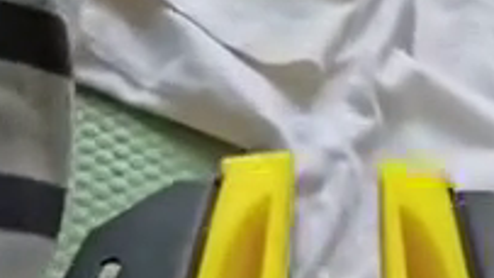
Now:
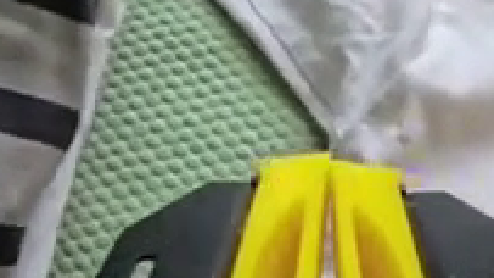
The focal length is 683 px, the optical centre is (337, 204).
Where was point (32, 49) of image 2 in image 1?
[14, 118]
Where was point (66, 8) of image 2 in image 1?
[50, 60]
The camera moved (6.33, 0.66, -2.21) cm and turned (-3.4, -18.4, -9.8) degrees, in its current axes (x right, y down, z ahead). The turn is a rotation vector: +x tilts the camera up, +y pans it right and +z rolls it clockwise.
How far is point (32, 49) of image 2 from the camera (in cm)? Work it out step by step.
Same point in image 1: (14, 118)
Lens distortion: too large to triangulate
Depth by eye ≈ 16.9 cm
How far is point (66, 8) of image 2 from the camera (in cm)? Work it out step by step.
Same point in image 1: (50, 60)
Lens distortion: too large to triangulate
Depth by eye ≈ 17.1 cm
